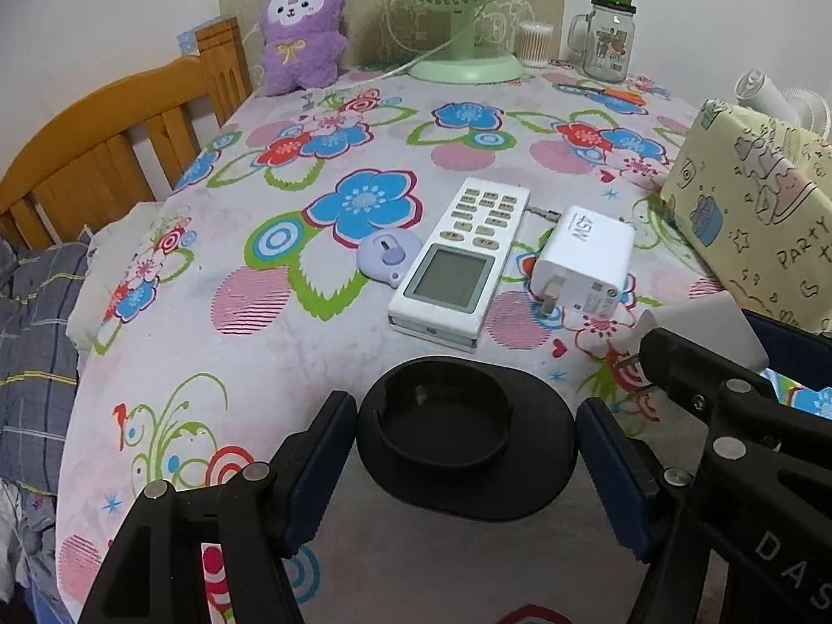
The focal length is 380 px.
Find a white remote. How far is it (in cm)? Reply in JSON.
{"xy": [461, 259], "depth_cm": 19.0}
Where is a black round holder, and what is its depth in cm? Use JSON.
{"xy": [466, 449], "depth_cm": 10.5}
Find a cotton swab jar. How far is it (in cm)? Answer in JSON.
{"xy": [536, 42], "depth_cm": 48.7}
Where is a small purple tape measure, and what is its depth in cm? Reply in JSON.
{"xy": [390, 255], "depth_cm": 20.3}
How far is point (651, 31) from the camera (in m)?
0.537
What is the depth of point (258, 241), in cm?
22.8
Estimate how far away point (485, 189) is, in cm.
23.2
